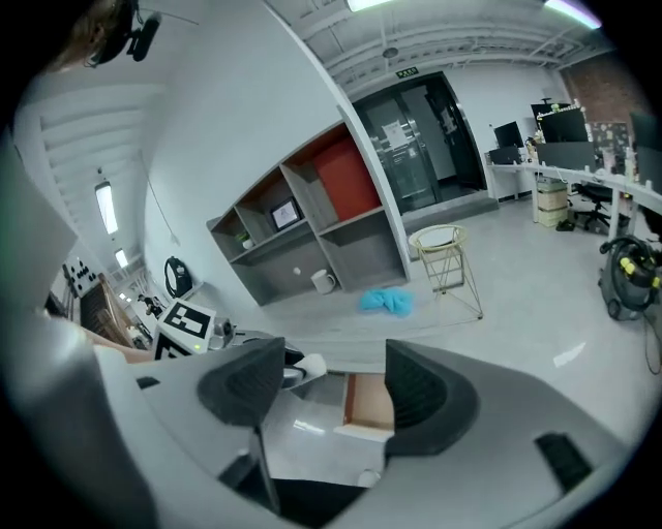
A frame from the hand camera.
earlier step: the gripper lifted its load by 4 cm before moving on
Q: which one is more distant the spot at pixel column 215, row 303 or the spot at pixel column 320, row 228
Tell me briefly.
A: The spot at pixel column 215, row 303 is further.
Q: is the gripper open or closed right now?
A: the gripper is open, with a gap between its two dark fingers.
Q: Between the drawer near column 371, row 404 and the spot at pixel column 288, row 351, which is at greater depth? Tell me briefly.
A: The more distant is the drawer near column 371, row 404.
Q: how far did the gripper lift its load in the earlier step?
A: it lifted the load by 4 cm.
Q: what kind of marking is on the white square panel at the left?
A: a black and white blocky marker pattern
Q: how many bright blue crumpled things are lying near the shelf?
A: there is one.
